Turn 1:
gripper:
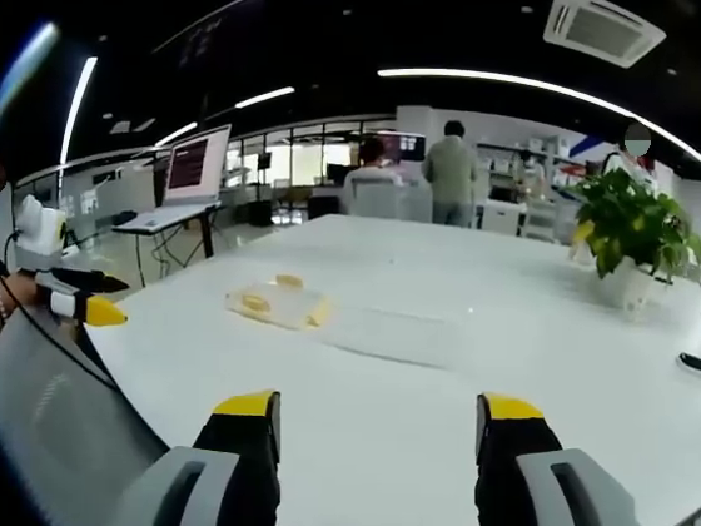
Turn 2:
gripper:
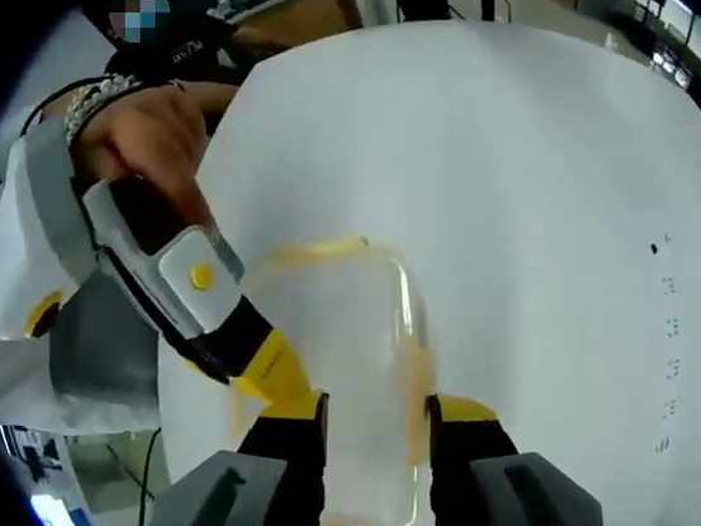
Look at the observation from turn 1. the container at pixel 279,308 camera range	0.41 m
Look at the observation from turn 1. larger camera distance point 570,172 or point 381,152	point 570,172
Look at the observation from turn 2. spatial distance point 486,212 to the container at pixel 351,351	0.16 m
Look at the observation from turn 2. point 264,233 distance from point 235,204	0.07 m
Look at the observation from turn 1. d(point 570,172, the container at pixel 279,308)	6.60 m
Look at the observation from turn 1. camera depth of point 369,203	1.62 m
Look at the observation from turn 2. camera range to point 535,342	0.16 m
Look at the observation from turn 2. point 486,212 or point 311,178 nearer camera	point 486,212
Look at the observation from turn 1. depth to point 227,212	5.22 m
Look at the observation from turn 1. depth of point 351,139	5.46 m
